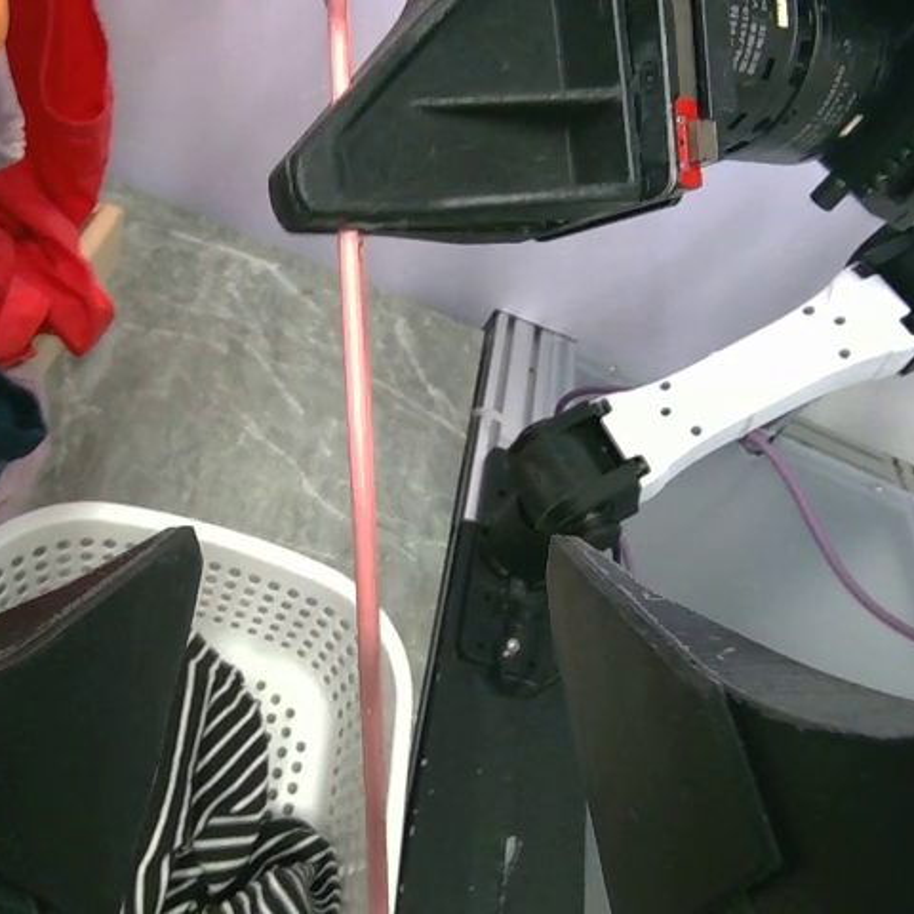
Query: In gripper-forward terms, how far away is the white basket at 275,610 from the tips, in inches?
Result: about 5.1 in
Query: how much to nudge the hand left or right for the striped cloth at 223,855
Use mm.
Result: left: 72 mm
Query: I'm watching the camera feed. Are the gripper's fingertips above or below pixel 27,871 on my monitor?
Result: above
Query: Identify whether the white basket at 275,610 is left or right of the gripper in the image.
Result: left
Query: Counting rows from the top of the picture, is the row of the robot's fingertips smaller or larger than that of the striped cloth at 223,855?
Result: smaller
